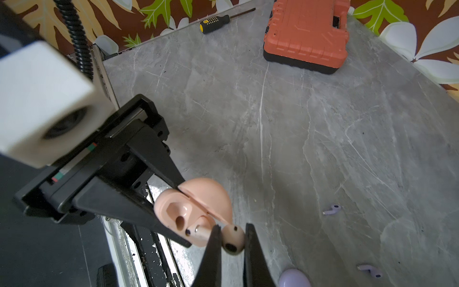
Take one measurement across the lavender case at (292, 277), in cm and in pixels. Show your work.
Real size ≈ 4.1 cm
Edge pixels: (280, 277), (307, 277)
Size in pixels = 307 - 280 = 27 px
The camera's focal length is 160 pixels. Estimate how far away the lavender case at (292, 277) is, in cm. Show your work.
Depth = focal length × real size / size in pixels = 160 × 4.1 / 27 = 24.3 cm
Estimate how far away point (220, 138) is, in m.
0.353
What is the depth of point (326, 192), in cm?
31.2
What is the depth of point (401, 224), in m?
0.292
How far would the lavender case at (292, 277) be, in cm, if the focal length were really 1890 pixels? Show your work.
Depth = focal length × real size / size in pixels = 1890 × 4.1 / 27 = 287.0 cm
